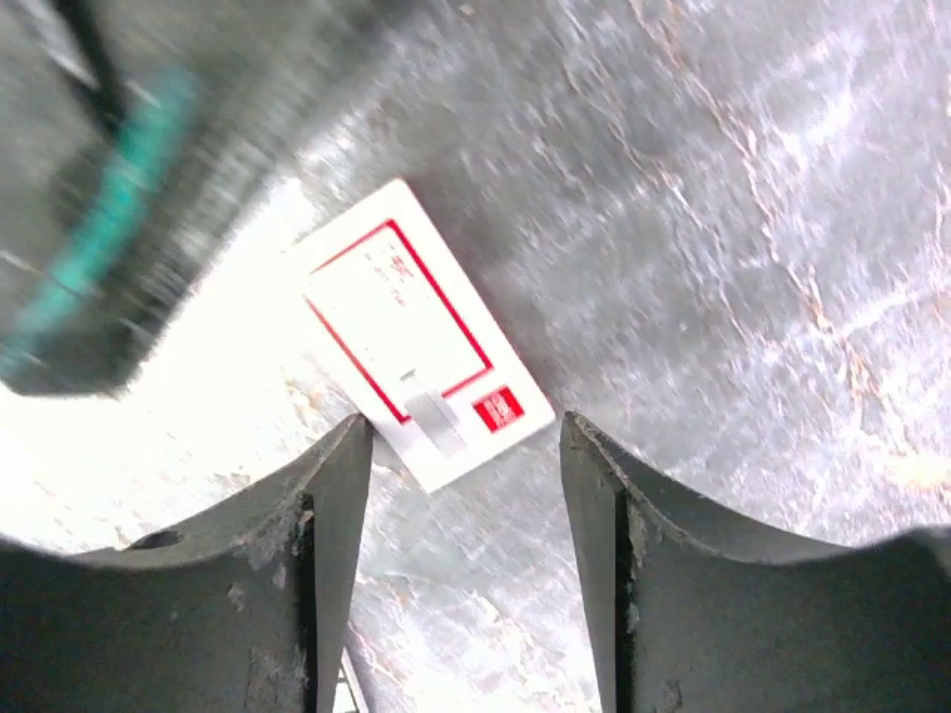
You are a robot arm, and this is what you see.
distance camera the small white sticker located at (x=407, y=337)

It's roughly 14.4 cm from the lens.

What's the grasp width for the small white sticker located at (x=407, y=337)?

Around 4.1 cm, I'd say.

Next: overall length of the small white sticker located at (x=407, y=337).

It comes to about 7.4 cm.

